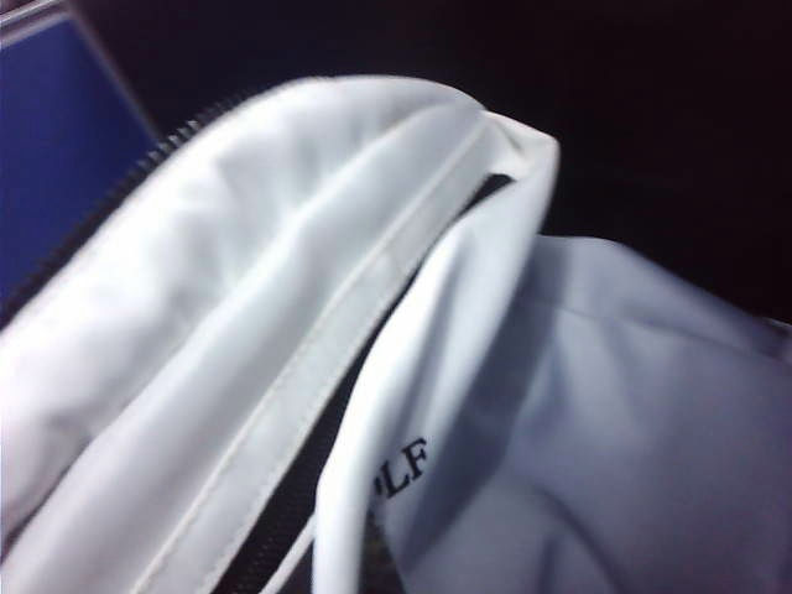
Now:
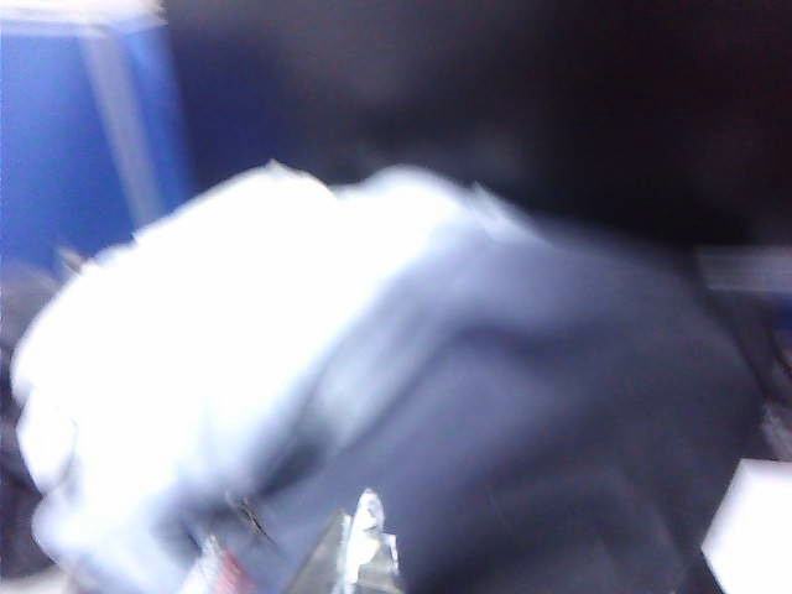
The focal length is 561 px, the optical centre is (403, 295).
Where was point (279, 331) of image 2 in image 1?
out of view
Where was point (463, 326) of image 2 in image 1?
out of view
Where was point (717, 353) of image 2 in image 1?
out of view
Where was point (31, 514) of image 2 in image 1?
out of view
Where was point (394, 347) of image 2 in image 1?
out of view
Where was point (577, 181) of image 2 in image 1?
out of view
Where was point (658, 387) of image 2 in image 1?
out of view
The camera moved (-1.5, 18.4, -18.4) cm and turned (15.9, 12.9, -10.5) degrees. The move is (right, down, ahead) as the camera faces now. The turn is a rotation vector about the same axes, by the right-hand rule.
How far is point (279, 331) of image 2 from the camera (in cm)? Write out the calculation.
In image 1: out of view, so can't triangulate
Depth by eye ≈ 32.1 cm
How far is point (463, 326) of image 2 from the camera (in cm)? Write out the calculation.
In image 1: out of view, so can't triangulate
Depth by eye ≈ 29.5 cm
